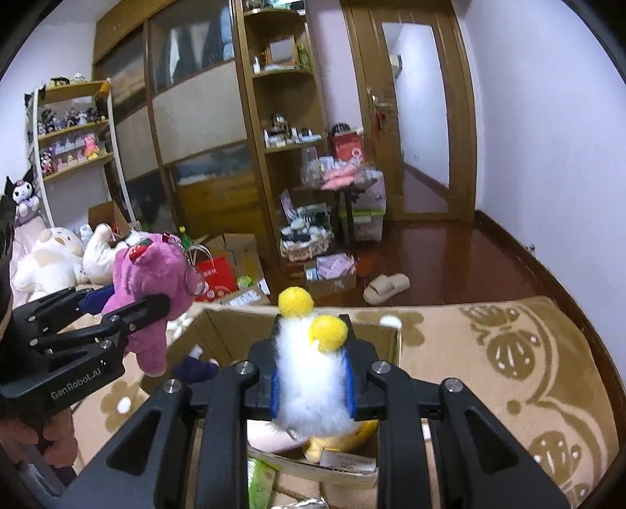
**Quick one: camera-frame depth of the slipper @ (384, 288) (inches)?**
40.9

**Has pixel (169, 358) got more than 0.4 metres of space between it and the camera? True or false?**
false

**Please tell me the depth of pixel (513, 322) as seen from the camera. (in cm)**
28.5

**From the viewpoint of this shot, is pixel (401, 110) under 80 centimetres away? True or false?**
false

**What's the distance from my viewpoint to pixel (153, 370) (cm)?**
14.6

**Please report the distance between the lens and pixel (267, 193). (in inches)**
49.5

